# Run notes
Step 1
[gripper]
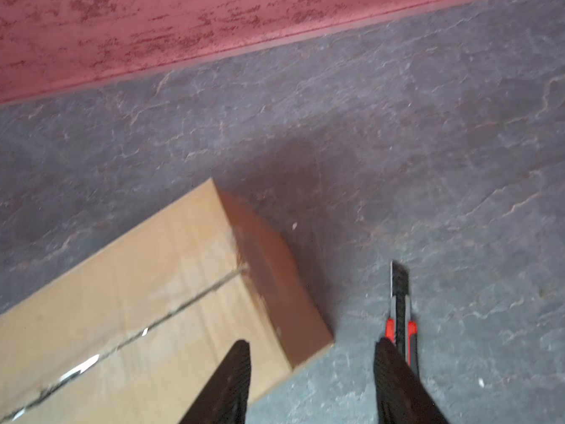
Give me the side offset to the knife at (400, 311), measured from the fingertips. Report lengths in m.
0.096 m to the right

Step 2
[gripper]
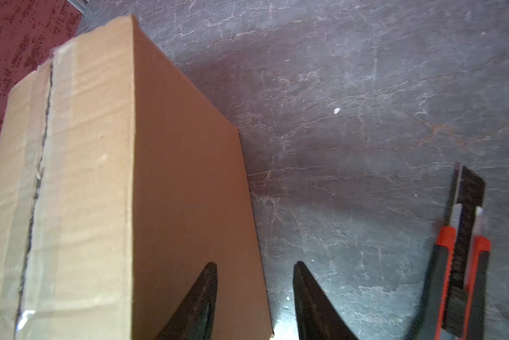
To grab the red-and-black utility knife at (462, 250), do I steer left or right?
right

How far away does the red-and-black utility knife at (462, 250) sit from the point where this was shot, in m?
0.160 m

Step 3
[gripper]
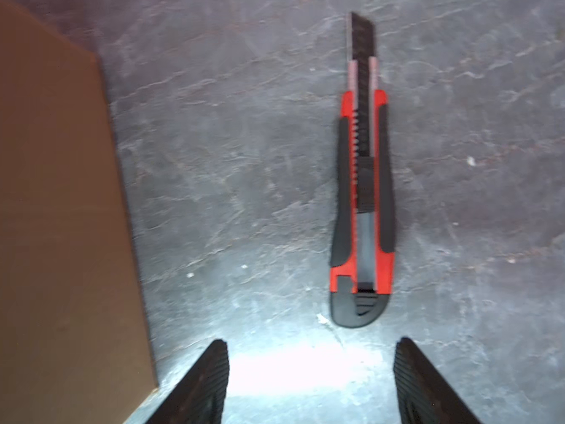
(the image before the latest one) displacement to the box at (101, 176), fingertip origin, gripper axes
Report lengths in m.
0.070 m to the left, then 0.042 m up, then 0.018 m forward

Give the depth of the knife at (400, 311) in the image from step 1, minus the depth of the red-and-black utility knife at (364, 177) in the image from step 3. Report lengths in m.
0.110 m

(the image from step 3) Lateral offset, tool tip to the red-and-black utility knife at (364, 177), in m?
0.037 m to the right

